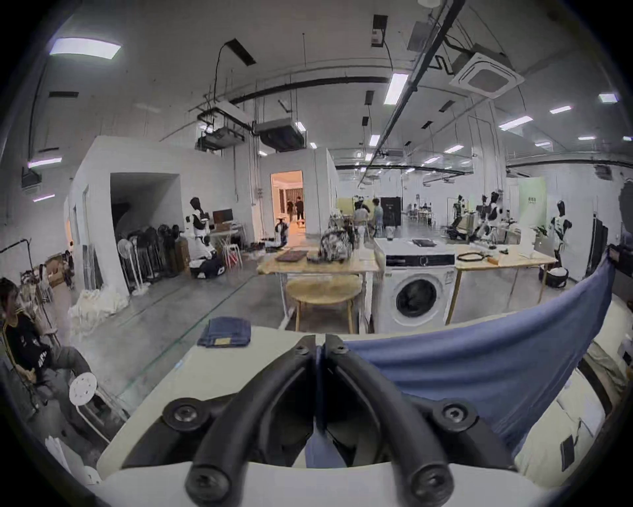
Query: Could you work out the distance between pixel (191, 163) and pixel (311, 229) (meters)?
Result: Just about 4.268m.
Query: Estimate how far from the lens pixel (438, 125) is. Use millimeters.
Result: Roughly 6136mm.
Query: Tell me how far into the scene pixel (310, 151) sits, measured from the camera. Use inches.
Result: It's about 224.3in away.
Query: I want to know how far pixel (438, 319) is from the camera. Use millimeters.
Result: It's 1333mm away.
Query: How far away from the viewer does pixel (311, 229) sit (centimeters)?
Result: About 627.6cm.
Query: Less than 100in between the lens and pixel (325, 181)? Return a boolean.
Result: false
